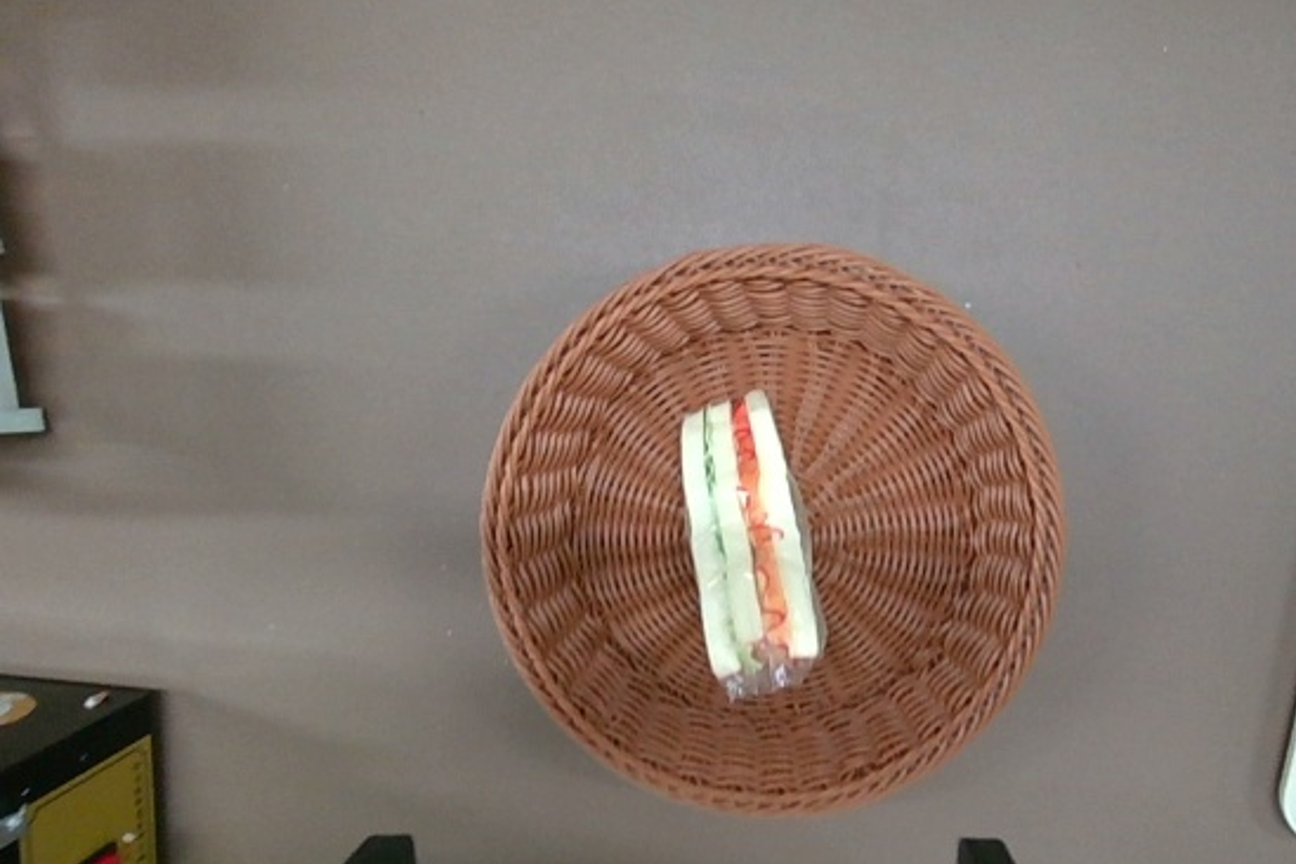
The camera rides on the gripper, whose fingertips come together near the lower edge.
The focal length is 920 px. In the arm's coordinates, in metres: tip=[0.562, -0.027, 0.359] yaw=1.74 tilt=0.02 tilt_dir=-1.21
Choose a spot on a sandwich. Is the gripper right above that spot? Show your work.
Sandwich: at (751, 572)
Spot straight below the gripper: (740, 581)
Gap right in the picture ≈ 0.006 m
Gap up in the picture ≈ 0.004 m
Picture right, in the arm's axes = (cos(yaw), sin(yaw)) = (cos(1.74), sin(1.74)) = (-0.168, 0.986)
Picture up, in the arm's axes = (-sin(yaw), cos(yaw)) = (-0.986, -0.168)
Move = gap right * picture right + gap up * picture up = 0.006 * (-0.168, 0.986) + 0.004 * (-0.986, -0.168) = (-0.005, 0.005) m
Goal = tip + move = (0.562, -0.027) + (-0.005, 0.005) = (0.557, -0.022) m
Distance to move = sqrt((-0.005)^2 + 0.005^2) = 0.007 m
Lined up (within 0.02 m)? 0.007 < 0.02, so yes
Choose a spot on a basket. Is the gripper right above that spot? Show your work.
Basket: at (945, 452)
Spot straight below the gripper: (740, 581)
Gap right in the picture ≈ 0.109 m
Gap up in the picture ≈ 0.050 m
Picture right, in the arm's axes = (cos(yaw), sin(yaw)) = (cos(1.74), sin(1.74)) = (-0.168, 0.986)
Picture up, in the arm's axes = (-sin(yaw), cos(yaw)) = (-0.986, -0.168)
Move = gap right * picture right + gap up * picture up = 0.109 * (-0.168, 0.986) + 0.050 * (-0.986, -0.168) = (-0.068, 0.099) m
Goal = tip + move = (0.562, -0.027) + (-0.068, 0.099) = (0.494, 0.072) m
Distance to move = sqrt((-0.068)^2 + 0.099^2) = 0.120 m
Lined up (within 0.02 m)? 0.120 >= 0.02, so no
